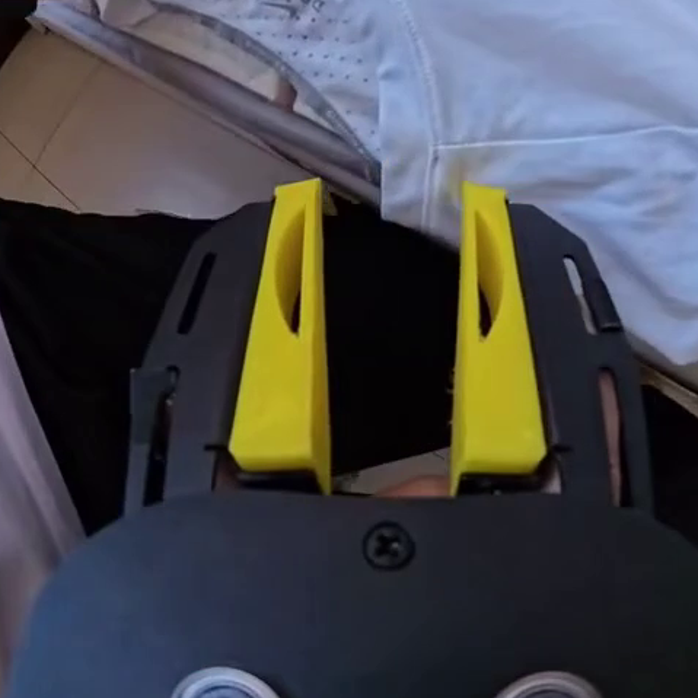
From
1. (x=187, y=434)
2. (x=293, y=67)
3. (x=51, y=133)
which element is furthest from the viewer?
(x=51, y=133)

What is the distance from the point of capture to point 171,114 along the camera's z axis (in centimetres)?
73.4

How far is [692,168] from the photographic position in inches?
4.52

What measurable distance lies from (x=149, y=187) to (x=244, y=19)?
0.710 meters

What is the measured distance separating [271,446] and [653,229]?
6.59 inches

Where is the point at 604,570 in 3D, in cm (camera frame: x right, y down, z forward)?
(3.3, 3.3, 4.7)

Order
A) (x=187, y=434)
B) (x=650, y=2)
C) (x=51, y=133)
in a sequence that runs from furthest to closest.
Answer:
(x=51, y=133) > (x=650, y=2) > (x=187, y=434)

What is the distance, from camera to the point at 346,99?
0.163 m

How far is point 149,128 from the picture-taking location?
0.740 meters

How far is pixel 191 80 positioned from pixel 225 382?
8.94 inches

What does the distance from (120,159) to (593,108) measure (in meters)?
0.920

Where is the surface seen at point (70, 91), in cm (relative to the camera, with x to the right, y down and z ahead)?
(-73.5, -58.5, 76.3)

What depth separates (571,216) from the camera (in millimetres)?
151

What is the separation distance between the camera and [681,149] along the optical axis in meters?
0.113

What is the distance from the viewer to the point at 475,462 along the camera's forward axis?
0.214ft

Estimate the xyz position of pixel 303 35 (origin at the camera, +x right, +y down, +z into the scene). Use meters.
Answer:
(-0.025, -0.139, 0.148)

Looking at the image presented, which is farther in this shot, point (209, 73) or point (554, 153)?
point (209, 73)

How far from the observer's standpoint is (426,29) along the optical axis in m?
0.127

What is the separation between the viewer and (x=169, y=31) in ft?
0.595

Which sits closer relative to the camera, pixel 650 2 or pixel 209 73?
pixel 650 2

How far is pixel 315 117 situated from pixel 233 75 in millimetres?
58

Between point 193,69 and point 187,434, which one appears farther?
point 193,69

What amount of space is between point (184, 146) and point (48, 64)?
1.975 ft
